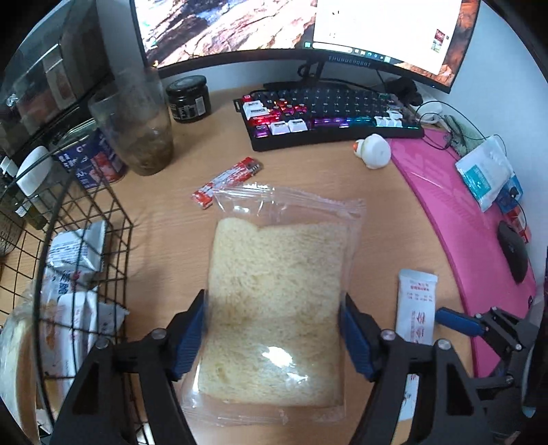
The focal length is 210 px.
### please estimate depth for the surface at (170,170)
Along the camera's viewing axis, the surface at (170,170) is 0.230m out.

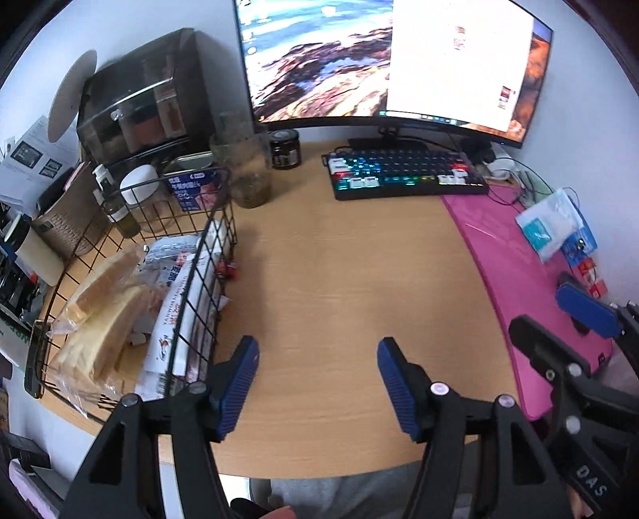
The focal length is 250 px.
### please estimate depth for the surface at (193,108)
Along the camera's viewing axis, the surface at (193,108) is 0.329m out.

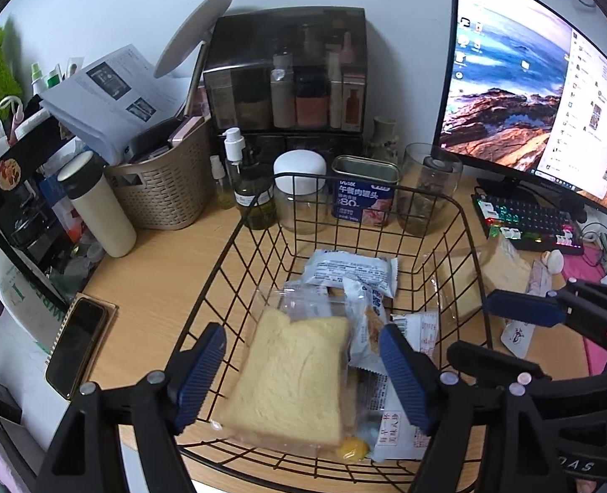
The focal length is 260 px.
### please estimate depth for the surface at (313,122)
Along the camera's viewing axis, the surface at (313,122) is 0.352m out.

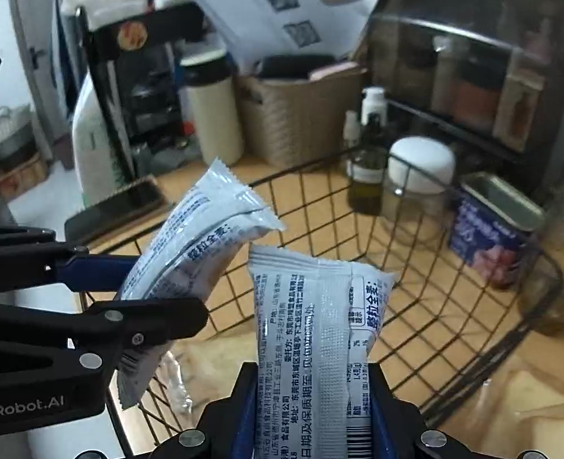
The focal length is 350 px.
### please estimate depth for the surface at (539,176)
Along the camera's viewing axis, the surface at (539,176) is 0.367m out.

